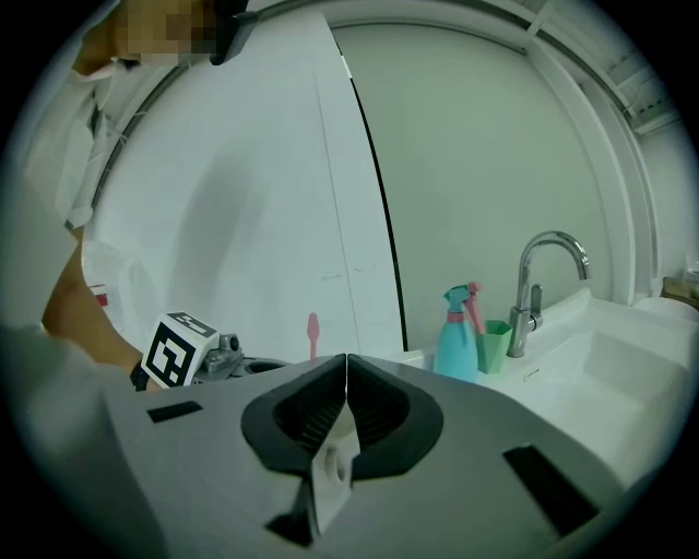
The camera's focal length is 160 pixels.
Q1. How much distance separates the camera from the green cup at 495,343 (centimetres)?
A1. Along the camera's viewing axis, the green cup at 495,343 is 22.6 centimetres out.

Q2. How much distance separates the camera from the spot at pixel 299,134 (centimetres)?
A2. Along the camera's viewing axis, the spot at pixel 299,134 is 31.7 centimetres out.

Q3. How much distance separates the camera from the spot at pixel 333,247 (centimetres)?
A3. Along the camera's viewing axis, the spot at pixel 333,247 is 33.4 centimetres out.

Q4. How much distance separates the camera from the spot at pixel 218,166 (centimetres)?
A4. Along the camera's viewing axis, the spot at pixel 218,166 is 34.5 centimetres out.

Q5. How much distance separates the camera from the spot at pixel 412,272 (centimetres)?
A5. Along the camera's viewing axis, the spot at pixel 412,272 is 45.4 centimetres out.

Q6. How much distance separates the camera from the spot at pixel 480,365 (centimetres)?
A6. Along the camera's viewing axis, the spot at pixel 480,365 is 24.4 centimetres out.

